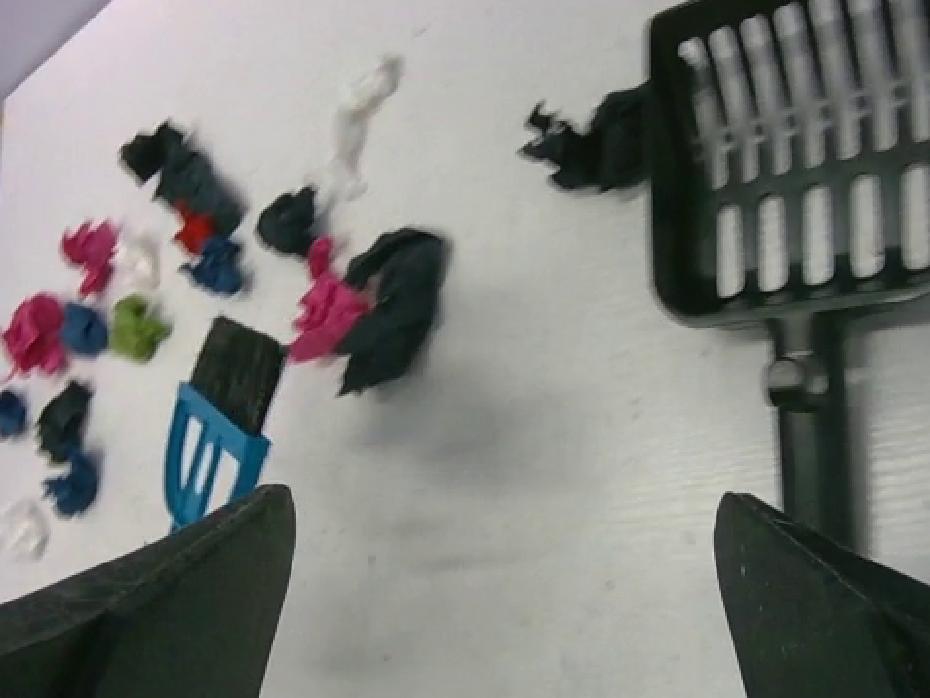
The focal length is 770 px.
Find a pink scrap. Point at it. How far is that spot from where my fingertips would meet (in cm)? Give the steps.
Where the fingertips would meet: pixel (505, 505), depth ≈ 14.9 cm
Pink scrap: pixel (32, 344), depth ≈ 59.3 cm
Forward = object depth - fingertip depth = 59.3 - 14.9 = 44.4 cm
Right of the fingertips ≈ -37.8 cm
Down from the fingertips ≈ -6.9 cm
Straight-line distance = √(forward² + right² + down²) = √(44.4² + (-37.8)² + (-6.9)²) = 58.7 cm
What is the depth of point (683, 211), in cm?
28.0
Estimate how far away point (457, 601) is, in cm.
33.6
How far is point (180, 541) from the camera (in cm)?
11.1
